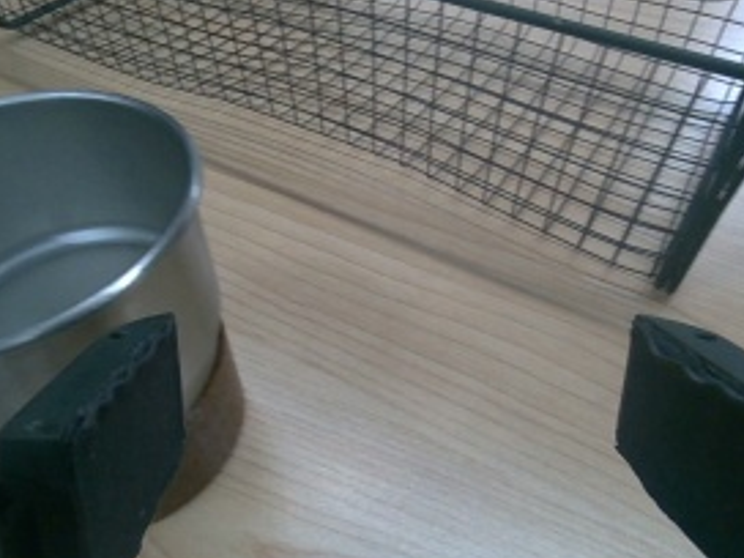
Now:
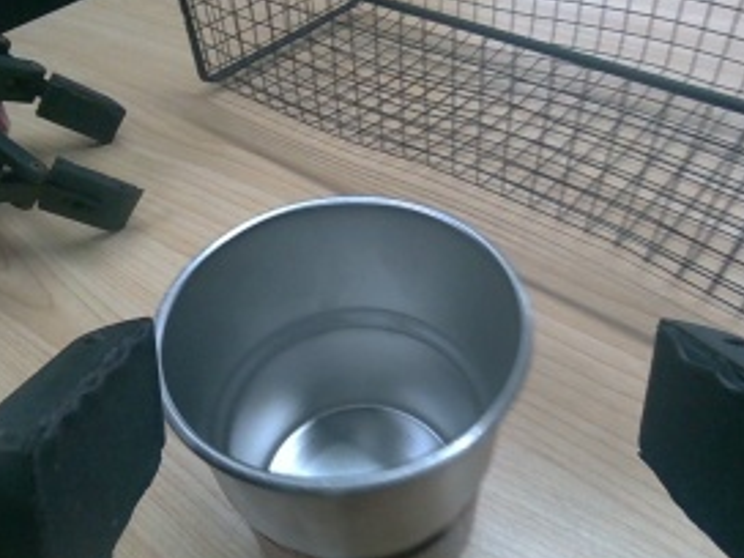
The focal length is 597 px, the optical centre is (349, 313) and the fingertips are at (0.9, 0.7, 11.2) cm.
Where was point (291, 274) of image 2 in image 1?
[0, 185]
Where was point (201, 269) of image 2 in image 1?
out of view
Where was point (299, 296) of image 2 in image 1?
[18, 211]
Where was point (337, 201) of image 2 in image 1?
[42, 97]
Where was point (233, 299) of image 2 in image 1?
out of view
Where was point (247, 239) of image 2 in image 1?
out of view
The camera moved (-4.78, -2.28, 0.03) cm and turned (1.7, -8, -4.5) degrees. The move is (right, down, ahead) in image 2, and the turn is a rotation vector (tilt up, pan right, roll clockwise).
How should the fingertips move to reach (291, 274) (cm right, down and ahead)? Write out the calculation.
Match in image 1: (0, 185)
Lens distortion: small
With the camera's turn undone = (0, 185) rotated by (-1.7, 8, 4.5) degrees = (115, 189)
Disparity in x = 115 - 291 = -176 px
Pixels from centre = 115 - 349 = -234 px
Depth = (focal length * move right - pixels from centre * move ahead) / disparity = (597 * (-4.78) - (-234) * 0.03) / (-176) = (-2853.66 - (-7.02)) / (-176) = -2846.64 / (-176) = 16.2 cm
Right of the camera = (x - centre x) * depth / focal length = (291 - 349) * 16.2 / 597 = -1.6 cm
Down from the camera = (y - centre y) * depth / focal length = (274 - 313) * 16.2 / 597 = -1.1 cm
Offset = (right, down, depth) - fingertips = (-1.6, -1.1, 16.2) - (0.9, 0.7, 11.2) = (-2.5, -1.8, 5.0) cm
Would closing now pinch that exact spot? no
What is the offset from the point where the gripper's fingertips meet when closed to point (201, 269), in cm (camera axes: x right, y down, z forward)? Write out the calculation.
Match in image 1: out of view, so can't triangulate
Depth ≈ 14.0 cm
Right of the camera = (x - centre x) * depth / focal length = (201 - 349) * 14.0 / 597 = -3.5 cm
Down from the camera = (y - centre y) * depth / focal length = (269 - 313) * 14.0 / 597 = -1.0 cm
Offset = (right, down, depth) - fingertips = (-3.5, -1.0, 14.0) - (0.9, 0.7, 11.2) = (-4.4, -1.7, 2.8) cm
Would closing now pinch that exact spot? no
